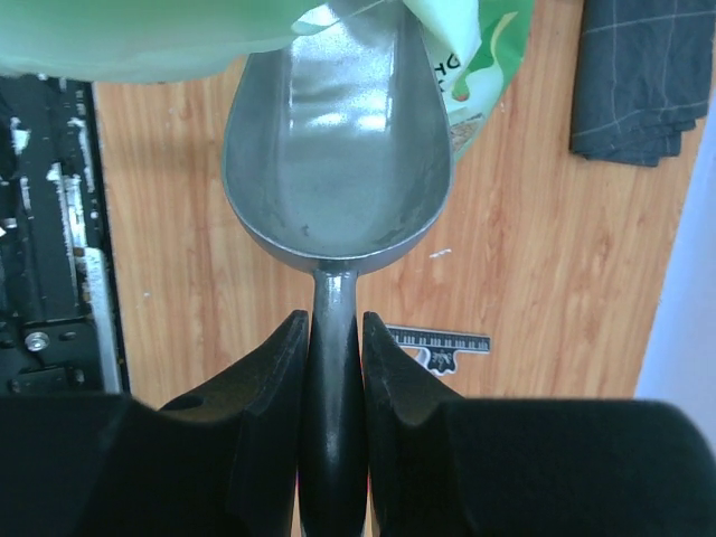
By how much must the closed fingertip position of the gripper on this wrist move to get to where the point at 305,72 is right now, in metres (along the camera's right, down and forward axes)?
(-0.013, -0.098, 0.026)

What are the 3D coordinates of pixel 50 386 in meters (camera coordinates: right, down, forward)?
(-0.225, 0.089, 0.319)

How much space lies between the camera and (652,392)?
681mm

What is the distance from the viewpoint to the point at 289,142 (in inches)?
6.89

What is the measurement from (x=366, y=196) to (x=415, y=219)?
0.03 metres

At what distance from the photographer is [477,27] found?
0.18m

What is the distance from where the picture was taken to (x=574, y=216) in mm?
514

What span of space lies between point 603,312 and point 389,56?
550 millimetres

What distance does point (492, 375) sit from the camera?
0.53 metres

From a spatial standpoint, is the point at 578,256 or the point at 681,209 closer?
the point at 578,256

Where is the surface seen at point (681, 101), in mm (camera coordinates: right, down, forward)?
(376, -189, 494)

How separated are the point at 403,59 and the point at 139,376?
1.030 ft

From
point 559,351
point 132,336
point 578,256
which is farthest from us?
point 559,351

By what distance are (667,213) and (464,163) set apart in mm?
362

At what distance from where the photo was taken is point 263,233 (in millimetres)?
140

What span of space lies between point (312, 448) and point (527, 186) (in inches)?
17.09

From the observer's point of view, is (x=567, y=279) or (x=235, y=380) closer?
(x=235, y=380)

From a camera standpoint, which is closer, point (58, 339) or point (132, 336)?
point (58, 339)

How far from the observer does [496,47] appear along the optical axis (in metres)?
0.31

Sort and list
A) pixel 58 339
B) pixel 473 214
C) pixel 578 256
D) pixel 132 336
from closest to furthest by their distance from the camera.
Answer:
pixel 58 339
pixel 132 336
pixel 473 214
pixel 578 256

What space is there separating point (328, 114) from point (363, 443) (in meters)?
0.13

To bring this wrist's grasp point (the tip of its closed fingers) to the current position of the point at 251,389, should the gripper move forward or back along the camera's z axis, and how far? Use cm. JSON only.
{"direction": "back", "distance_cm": 6.7}

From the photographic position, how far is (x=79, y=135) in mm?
289

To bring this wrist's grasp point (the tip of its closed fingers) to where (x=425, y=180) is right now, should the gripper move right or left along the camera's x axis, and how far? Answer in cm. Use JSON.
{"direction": "right", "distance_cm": 3.3}

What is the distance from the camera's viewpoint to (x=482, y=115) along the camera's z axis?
31.5 centimetres

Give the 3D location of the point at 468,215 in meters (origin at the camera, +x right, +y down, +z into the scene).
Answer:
(0.117, -0.052, 0.447)

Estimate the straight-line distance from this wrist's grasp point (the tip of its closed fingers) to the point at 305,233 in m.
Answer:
0.04
